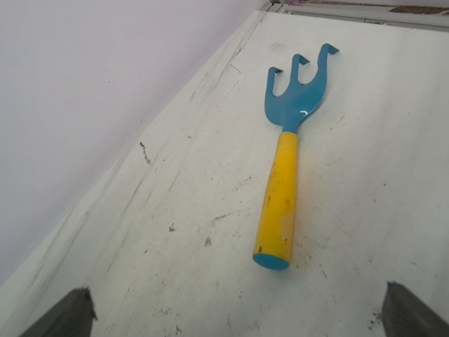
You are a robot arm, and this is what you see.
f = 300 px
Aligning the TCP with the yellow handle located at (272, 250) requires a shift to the right.
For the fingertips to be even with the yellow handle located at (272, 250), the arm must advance 3.3 in.
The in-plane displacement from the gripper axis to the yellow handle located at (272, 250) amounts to 1.0 in right and 2.7 in down.
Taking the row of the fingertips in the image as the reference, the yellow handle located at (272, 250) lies above it.
